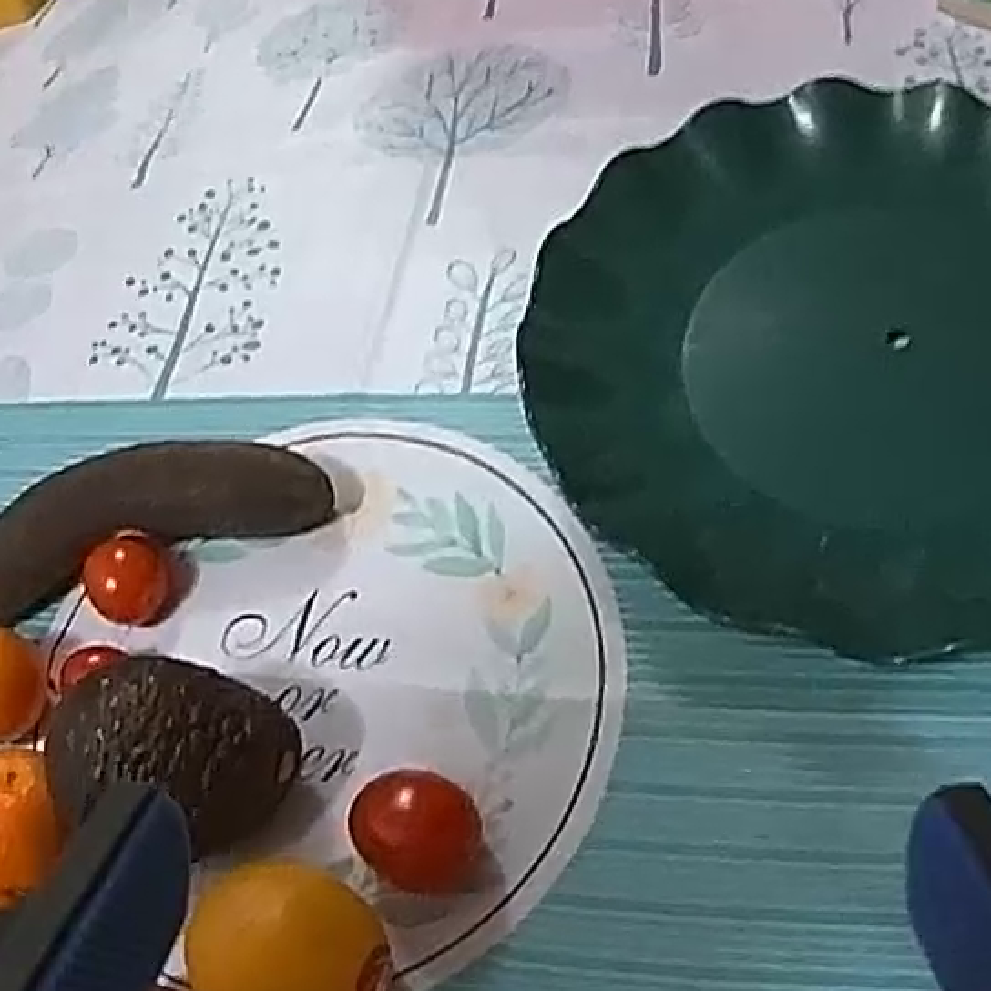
would the tomato seen at (416, 826) be more than 0.024 m across
yes
How far is the tomato seen at (416, 826) located from the green plate seen at (902, 374)?
around 0.206 m
Of the green plate seen at (902, 374) and the tomato seen at (416, 826), which one is farther from the camera?
the green plate
